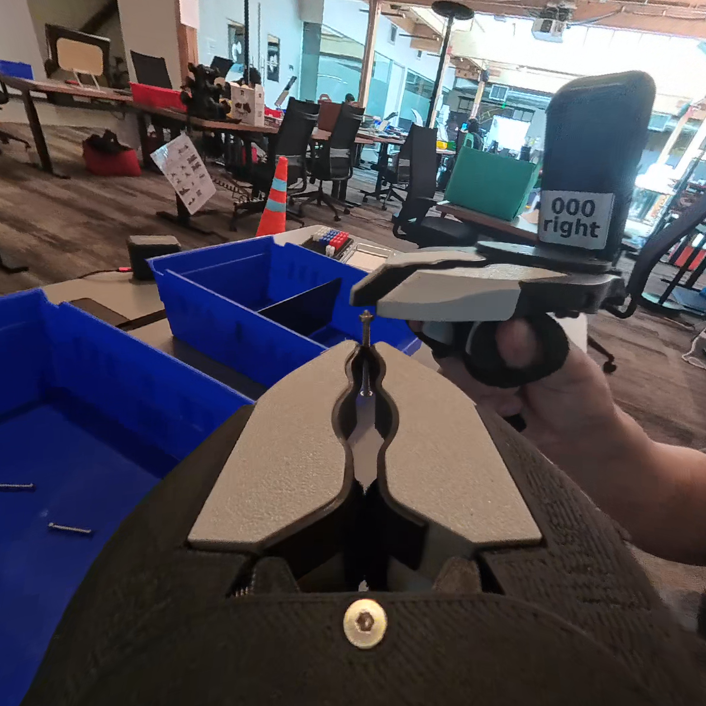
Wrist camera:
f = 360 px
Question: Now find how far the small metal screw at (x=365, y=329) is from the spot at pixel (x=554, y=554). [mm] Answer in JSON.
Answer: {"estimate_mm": 98}

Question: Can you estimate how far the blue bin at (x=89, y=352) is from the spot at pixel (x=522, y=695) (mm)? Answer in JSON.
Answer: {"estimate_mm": 397}

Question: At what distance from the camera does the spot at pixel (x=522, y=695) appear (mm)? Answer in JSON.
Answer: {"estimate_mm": 40}

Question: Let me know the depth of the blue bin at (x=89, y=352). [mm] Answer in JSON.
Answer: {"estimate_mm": 340}

